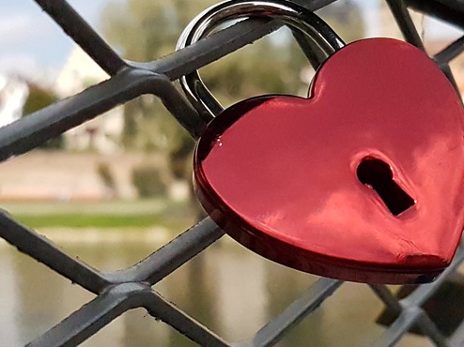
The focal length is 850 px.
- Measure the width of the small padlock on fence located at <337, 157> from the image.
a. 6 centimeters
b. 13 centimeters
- a.
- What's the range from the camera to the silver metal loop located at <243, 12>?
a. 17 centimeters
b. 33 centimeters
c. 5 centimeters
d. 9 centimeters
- a.
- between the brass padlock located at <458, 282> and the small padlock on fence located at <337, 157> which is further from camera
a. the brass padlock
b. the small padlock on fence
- a.
